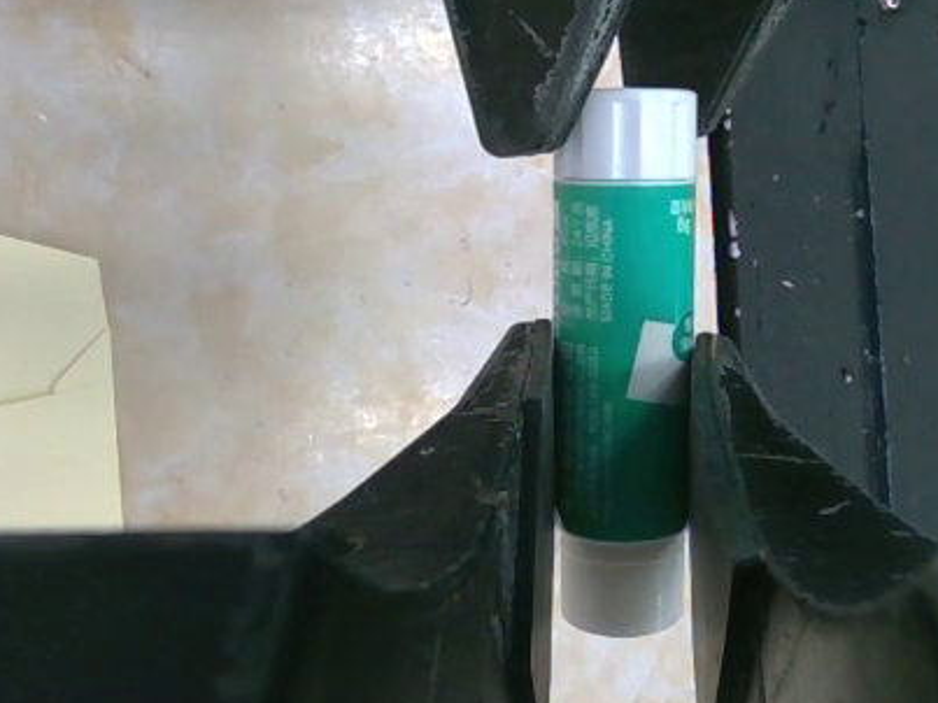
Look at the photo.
Which would be longer on a tape measure, the green glue stick or the green label? green glue stick
width check, the green glue stick vs 0.03 meters: is it wider
Answer yes or no. no
The green label seen at [622, 219] to the green glue stick seen at [629, 150], how far? Answer in m. A rough figure will do. Leave out the unit. 0.01
